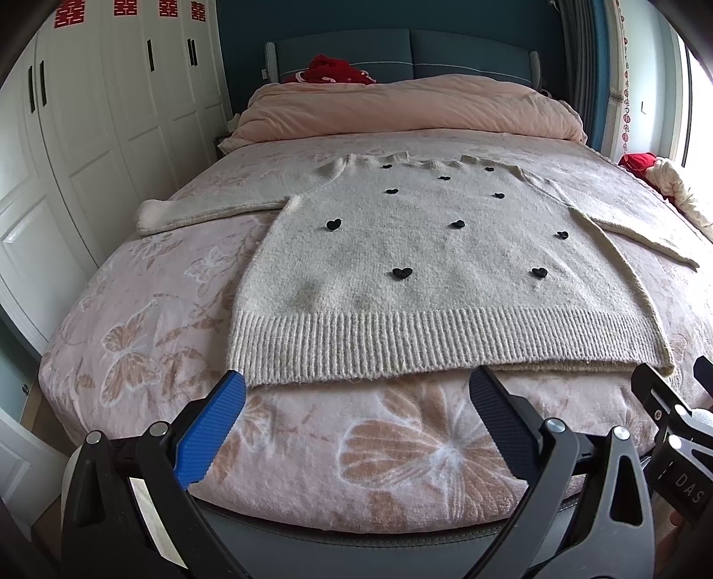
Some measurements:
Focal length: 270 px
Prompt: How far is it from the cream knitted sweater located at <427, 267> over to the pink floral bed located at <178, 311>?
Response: 27.4 centimetres

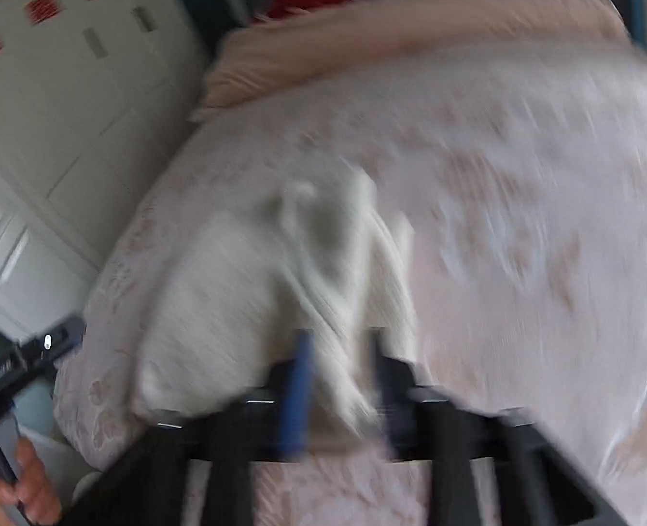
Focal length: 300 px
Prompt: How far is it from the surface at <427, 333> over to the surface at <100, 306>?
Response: 54.3 centimetres

